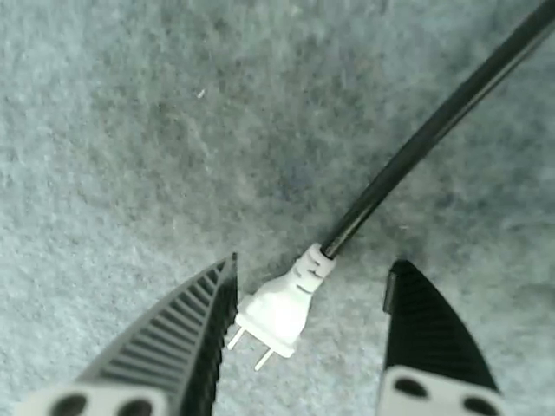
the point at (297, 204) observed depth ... 0.120 m.
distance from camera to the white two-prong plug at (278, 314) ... 0.130 m.
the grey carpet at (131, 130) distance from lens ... 0.127 m.
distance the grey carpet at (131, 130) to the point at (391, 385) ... 0.104 m.
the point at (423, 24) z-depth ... 0.095 m.
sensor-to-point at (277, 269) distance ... 0.131 m.
